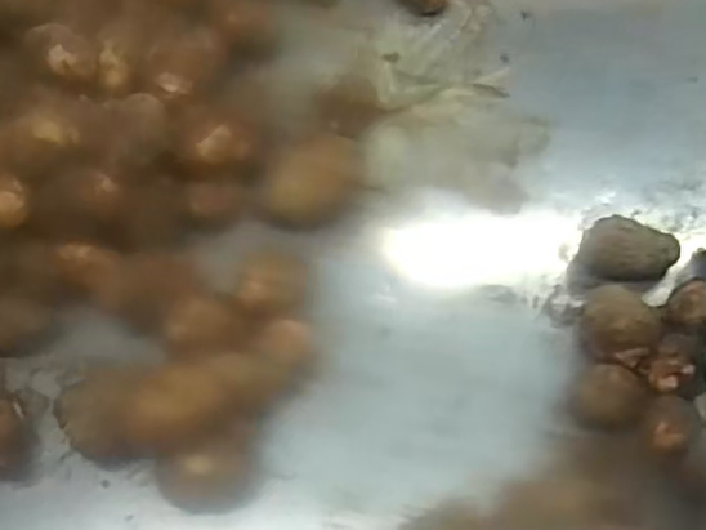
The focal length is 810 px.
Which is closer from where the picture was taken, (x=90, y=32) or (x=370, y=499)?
(x=370, y=499)

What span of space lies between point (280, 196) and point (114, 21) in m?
0.182

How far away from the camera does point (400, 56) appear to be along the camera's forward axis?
26.54 inches

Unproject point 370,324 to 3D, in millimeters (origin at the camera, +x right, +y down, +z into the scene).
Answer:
(12, 41, 555)

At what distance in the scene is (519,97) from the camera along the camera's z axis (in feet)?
2.142

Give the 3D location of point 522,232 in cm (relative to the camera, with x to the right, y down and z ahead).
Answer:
(12.2, -2.3, 59.1)

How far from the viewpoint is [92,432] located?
48.9cm

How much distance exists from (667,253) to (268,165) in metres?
0.283

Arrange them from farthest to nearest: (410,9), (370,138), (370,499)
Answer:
(410,9) → (370,138) → (370,499)

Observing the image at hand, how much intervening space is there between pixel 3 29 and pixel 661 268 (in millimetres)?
482

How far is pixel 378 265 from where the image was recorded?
1.882 feet

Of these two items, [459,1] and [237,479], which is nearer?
[237,479]

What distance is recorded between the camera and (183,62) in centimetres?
59.9

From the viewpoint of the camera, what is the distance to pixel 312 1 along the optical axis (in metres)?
0.688

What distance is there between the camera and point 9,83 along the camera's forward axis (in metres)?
0.555

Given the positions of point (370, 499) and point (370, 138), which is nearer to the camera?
point (370, 499)

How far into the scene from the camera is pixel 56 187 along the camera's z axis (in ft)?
1.700

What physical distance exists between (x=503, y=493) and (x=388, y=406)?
0.292 ft

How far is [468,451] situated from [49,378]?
0.282 meters

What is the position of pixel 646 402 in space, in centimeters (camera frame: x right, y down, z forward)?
(18.1, 8.6, 50.9)

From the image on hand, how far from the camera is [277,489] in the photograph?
50.0cm

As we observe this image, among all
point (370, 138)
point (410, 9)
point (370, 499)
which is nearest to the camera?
point (370, 499)

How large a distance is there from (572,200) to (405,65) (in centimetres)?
17.7
